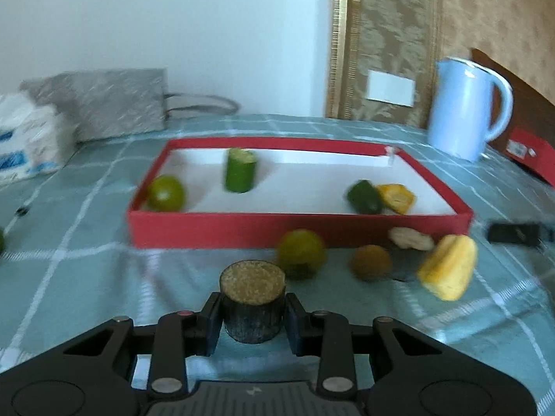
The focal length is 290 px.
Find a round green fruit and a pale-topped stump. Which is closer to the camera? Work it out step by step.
Round green fruit: pixel (165, 193), depth: about 24.0 cm
Pale-topped stump: pixel (252, 301), depth: about 12.8 cm
Depths: 12.8 < 24.0
Answer: pale-topped stump
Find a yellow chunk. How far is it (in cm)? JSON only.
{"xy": [448, 267], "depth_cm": 16.9}
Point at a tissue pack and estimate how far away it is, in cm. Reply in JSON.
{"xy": [18, 146], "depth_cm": 30.4}
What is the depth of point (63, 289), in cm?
17.4
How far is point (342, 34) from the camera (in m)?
0.619
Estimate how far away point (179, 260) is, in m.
0.210
